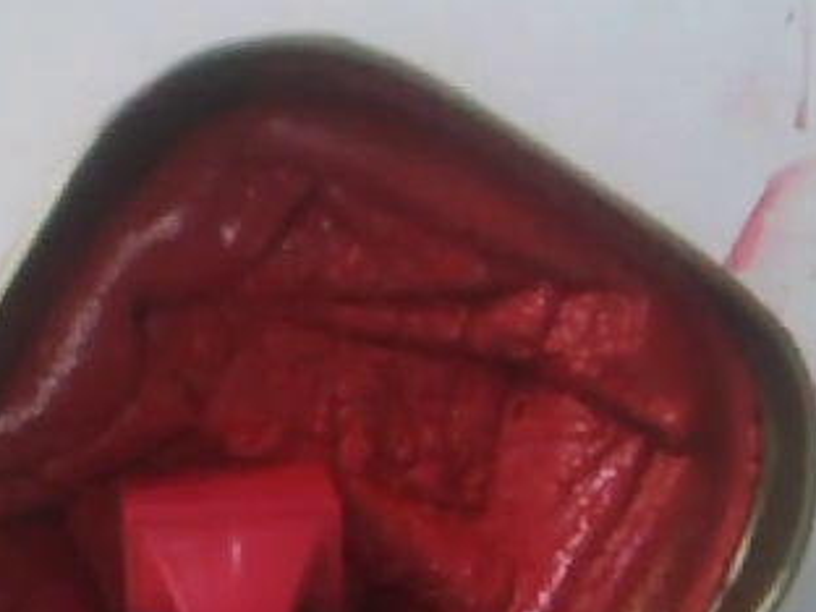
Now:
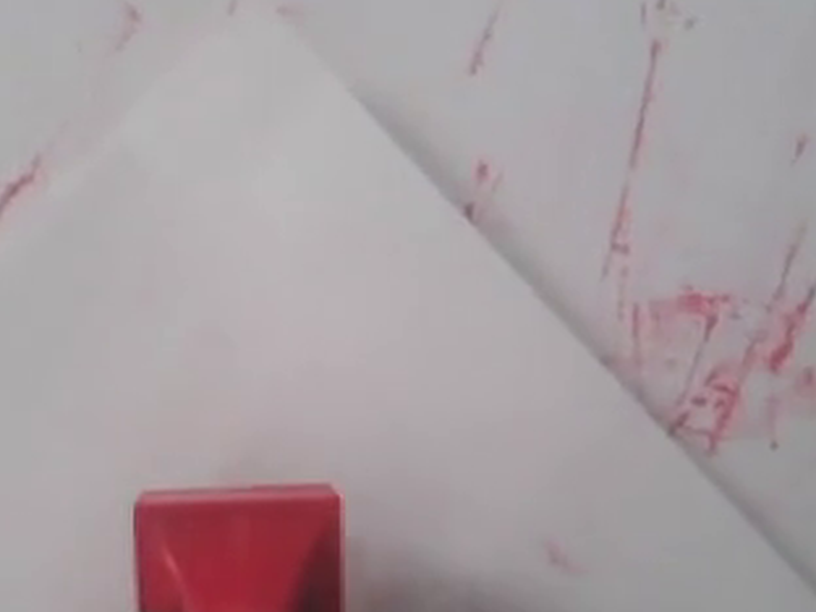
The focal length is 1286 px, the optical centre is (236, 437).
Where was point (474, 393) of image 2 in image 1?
out of view
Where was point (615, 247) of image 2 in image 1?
out of view
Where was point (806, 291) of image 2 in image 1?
out of view
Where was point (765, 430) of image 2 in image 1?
out of view
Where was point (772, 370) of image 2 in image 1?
out of view
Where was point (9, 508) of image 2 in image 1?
out of view
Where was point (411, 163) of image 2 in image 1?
out of view
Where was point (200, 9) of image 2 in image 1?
out of view
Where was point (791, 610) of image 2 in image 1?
out of view
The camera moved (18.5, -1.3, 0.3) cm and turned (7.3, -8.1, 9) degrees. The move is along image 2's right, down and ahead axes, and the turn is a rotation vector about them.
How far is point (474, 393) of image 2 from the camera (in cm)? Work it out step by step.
Same point in image 1: out of view, so can't triangulate
Estimated depth ≈ 15.9 cm
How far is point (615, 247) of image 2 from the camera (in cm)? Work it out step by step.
Same point in image 1: out of view, so can't triangulate
Estimated depth ≈ 15.9 cm
